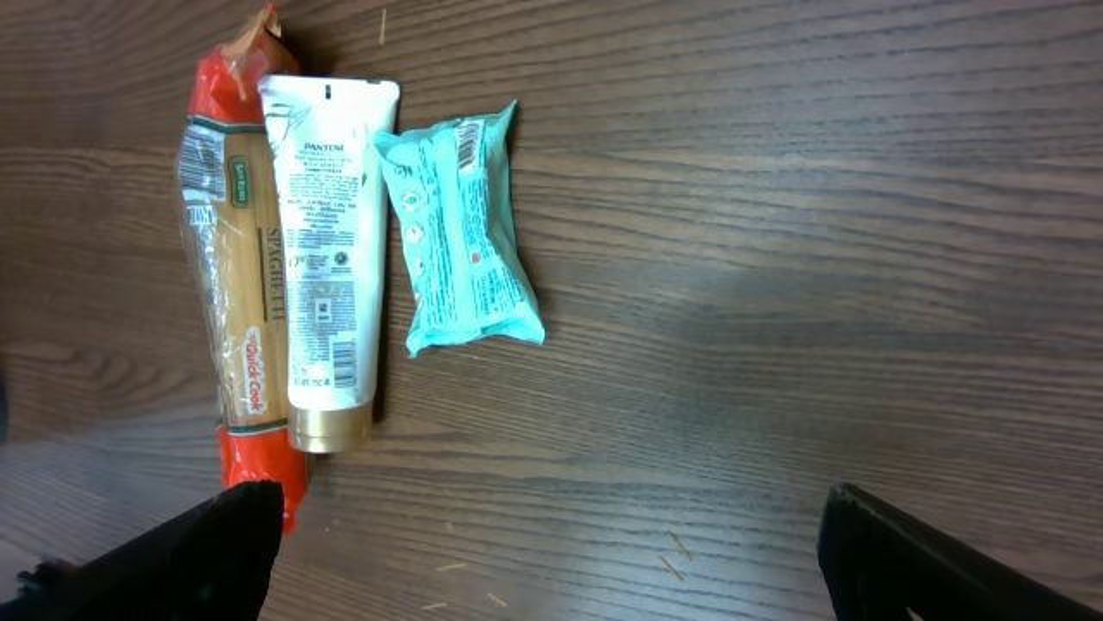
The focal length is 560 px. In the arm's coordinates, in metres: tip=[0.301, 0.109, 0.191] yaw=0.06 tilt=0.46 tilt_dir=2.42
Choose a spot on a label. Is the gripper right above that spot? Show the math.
Label: pixel (250, 344)
Where the gripper would land: (680, 336)
Error right in the image: about -0.238 m
Error up in the image: about -0.011 m
Image right, in the arm's axes = (cos(yaw), sin(yaw)) = (cos(0.06), sin(0.06)) = (0.998, 0.060)
Image up, in the arm's axes = (-sin(yaw), cos(yaw)) = (-0.060, 0.998)
Move = error right * image right + error up * image up = -0.238 * (0.998, 0.060) + (-0.011) * (-0.060, 0.998) = (-0.237, -0.025) m
New position = tip + move = (0.301, 0.109) + (-0.237, -0.025) = (0.064, 0.084) m
Distance to move = sqrt((-0.237)^2 + (-0.025)^2) = 0.238 m
Lined up (within 0.02 m)? 0.238 >= 0.02, so no
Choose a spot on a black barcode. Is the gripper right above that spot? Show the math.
Black barcode: pixel (200, 169)
Where the gripper would land: (680, 336)
Error right in the image: about -0.258 m
Error up in the image: about 0.088 m
Image right, in the arm's axes = (cos(yaw), sin(yaw)) = (cos(0.06), sin(0.06)) = (0.998, 0.060)
Image up, in the arm's axes = (-sin(yaw), cos(yaw)) = (-0.060, 0.998)
Move = error right * image right + error up * image up = -0.258 * (0.998, 0.060) + 0.088 * (-0.060, 0.998) = (-0.263, 0.072) m
New position = tip + move = (0.301, 0.109) + (-0.263, 0.072) = (0.038, 0.181) m
Distance to move = sqrt((-0.263)^2 + 0.072^2) = 0.273 m
Lined up (within 0.02 m)? 0.273 >= 0.02, so no
